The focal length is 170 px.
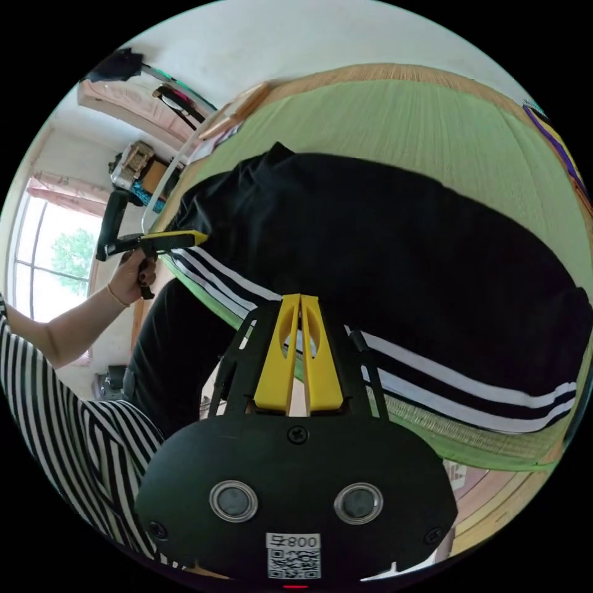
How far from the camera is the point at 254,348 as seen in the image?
8.1 cm

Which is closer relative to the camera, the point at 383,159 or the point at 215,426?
the point at 215,426

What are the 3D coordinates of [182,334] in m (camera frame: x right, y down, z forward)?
(-0.242, 0.066, 0.311)

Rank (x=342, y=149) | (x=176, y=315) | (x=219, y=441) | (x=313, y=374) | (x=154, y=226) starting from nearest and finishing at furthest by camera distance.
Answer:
(x=219, y=441) → (x=313, y=374) → (x=342, y=149) → (x=176, y=315) → (x=154, y=226)

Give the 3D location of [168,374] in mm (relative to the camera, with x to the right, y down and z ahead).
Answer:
(-257, 141, 270)

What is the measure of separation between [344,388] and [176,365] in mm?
358

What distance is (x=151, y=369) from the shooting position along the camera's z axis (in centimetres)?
25.7

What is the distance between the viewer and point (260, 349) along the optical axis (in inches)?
3.16

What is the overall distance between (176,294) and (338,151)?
437 millimetres

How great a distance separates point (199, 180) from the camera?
20.56 inches

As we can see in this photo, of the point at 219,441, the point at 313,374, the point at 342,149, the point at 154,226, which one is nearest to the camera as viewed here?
the point at 219,441

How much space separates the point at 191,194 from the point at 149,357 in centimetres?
40.5

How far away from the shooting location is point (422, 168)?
15.9 cm

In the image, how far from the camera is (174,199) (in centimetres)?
65.5

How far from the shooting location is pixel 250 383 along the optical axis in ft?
0.213

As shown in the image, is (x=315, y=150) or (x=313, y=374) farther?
(x=315, y=150)

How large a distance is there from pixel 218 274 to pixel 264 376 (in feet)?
0.732

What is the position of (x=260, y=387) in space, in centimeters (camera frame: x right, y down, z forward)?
(-1.5, 3.4, 6.5)

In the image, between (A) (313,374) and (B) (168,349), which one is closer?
(A) (313,374)

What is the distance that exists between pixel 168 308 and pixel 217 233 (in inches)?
8.10

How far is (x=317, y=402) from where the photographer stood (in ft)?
0.198

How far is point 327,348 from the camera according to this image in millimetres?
82
